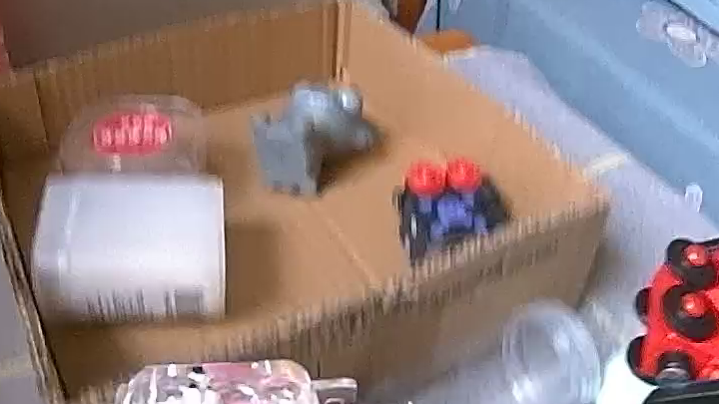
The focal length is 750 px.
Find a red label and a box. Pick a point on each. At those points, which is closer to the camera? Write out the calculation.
Red label: at (126, 130), depth ≈ 38.5 cm
Box: at (348, 315), depth ≈ 26.0 cm
Compare the depths: 26.0 < 38.5
Closer to the camera: box
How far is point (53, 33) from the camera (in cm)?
109.8
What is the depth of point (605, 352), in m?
0.335
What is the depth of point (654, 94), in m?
0.732
